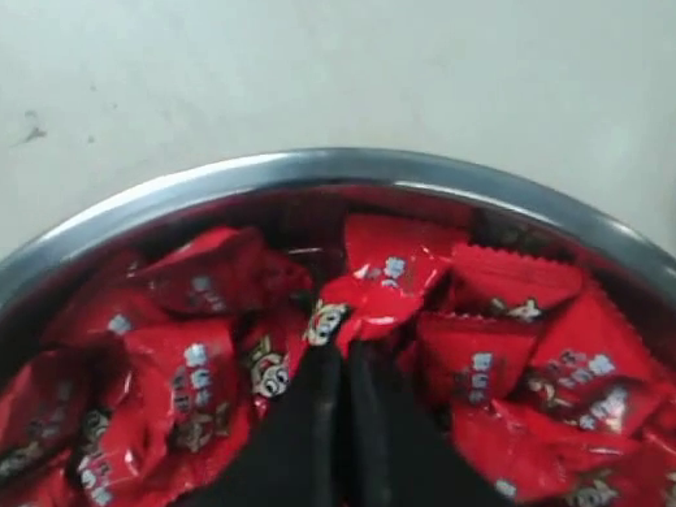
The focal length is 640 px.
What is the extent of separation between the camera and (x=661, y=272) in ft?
0.45

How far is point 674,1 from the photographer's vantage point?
6.67 inches

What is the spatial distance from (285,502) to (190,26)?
136 mm

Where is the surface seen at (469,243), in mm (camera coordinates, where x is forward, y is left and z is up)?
(150, -31, 2)

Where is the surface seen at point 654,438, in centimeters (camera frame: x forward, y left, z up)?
(15.1, -7.4, -4.3)

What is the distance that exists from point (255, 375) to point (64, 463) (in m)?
0.05

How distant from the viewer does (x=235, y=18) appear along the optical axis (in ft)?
0.56

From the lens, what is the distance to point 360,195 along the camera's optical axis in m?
0.14

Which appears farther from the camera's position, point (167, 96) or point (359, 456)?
point (167, 96)

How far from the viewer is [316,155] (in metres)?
0.14

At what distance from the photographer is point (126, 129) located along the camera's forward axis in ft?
0.56

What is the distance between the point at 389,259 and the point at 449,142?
0.04 meters

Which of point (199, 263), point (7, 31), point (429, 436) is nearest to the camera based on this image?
point (429, 436)

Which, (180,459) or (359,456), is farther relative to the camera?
(180,459)

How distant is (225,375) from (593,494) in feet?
0.29

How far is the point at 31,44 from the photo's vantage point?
0.556 ft

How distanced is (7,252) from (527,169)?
14.0 centimetres

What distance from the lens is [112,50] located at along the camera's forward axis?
0.17 metres

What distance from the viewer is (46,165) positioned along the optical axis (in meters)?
0.17

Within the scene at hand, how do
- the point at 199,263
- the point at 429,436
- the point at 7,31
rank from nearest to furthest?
the point at 429,436
the point at 199,263
the point at 7,31

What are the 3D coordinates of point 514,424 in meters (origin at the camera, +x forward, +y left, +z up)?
(0.148, -0.040, -0.039)

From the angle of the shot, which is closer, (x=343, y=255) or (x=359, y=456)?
(x=359, y=456)
